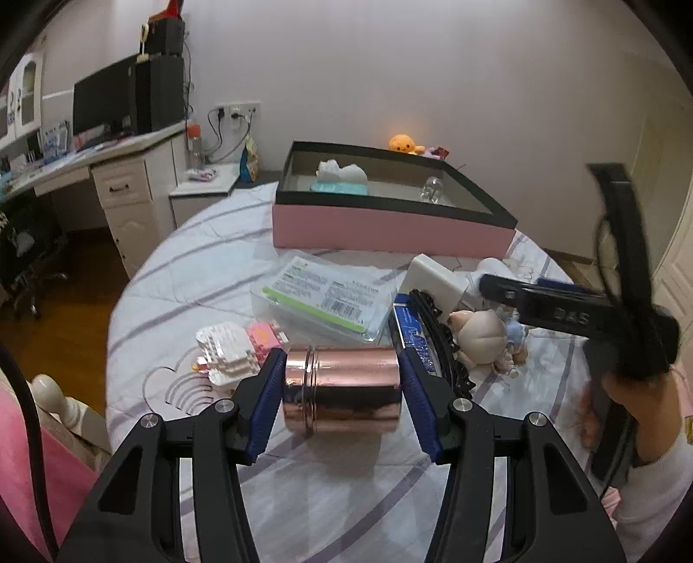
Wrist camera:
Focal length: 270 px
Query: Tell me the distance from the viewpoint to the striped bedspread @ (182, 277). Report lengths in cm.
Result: 20.0
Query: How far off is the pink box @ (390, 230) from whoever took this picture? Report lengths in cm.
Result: 25.3
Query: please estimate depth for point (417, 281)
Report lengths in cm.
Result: 20.2
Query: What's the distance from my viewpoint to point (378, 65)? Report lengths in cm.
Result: 97.2
